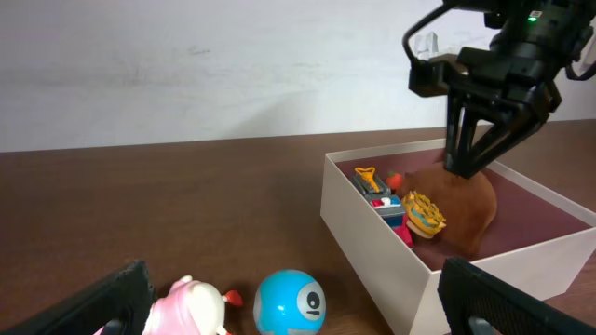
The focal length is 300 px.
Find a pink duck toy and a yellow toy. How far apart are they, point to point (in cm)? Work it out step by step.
Pink duck toy: at (187, 313), depth ≈ 22.7 cm
Yellow toy: at (425, 222), depth ≈ 31.6 cm
Difference in the image plane ≈ 22.2 cm
Depth difference = 31.6 - 22.7 = 8.9 cm
Straight-line distance = √(difference in the image plane² + depth difference²) = √(22.2² + 8.9²) = 23.9 cm
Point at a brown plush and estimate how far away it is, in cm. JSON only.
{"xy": [464, 198], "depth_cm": 32.8}
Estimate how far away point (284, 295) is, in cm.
22.8
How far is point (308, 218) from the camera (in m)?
0.400
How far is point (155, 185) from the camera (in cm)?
45.8
